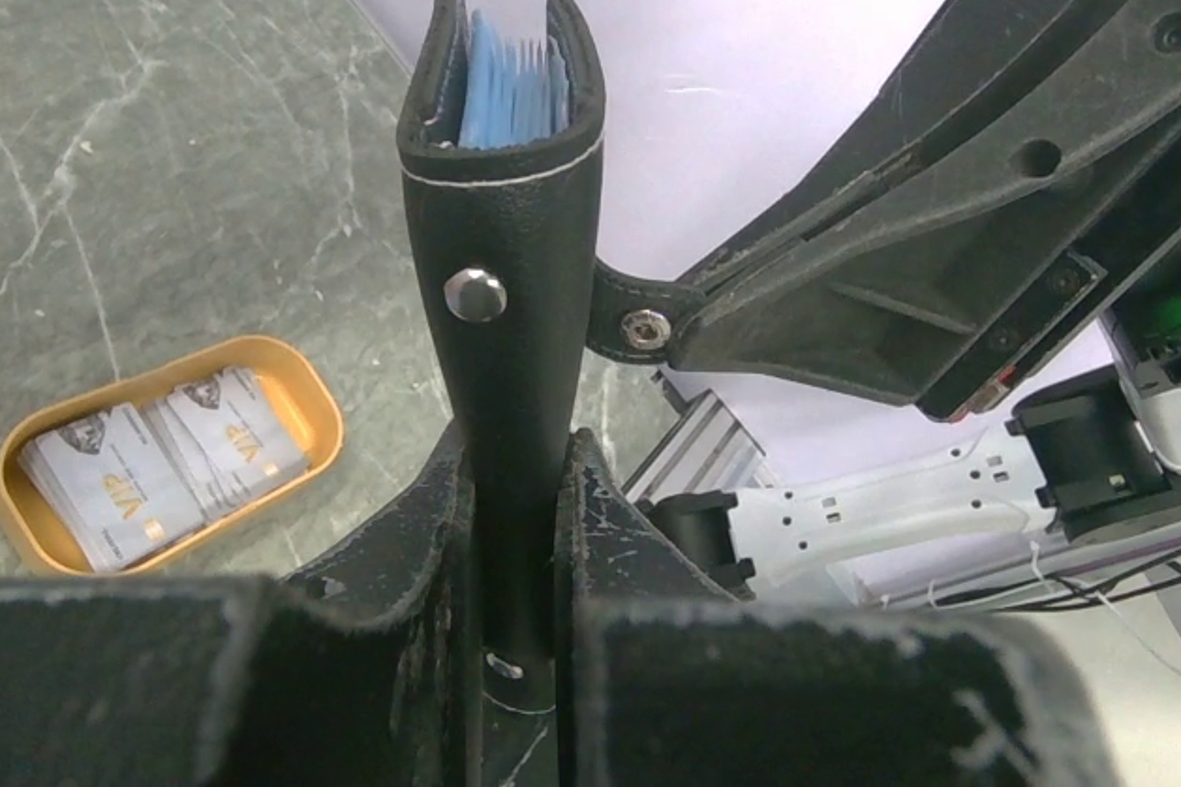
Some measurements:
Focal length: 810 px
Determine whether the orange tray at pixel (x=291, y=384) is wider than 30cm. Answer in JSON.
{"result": false}
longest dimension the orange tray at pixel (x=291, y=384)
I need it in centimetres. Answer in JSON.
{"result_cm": 19.5}
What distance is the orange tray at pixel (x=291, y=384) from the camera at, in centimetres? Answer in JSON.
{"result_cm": 54.9}
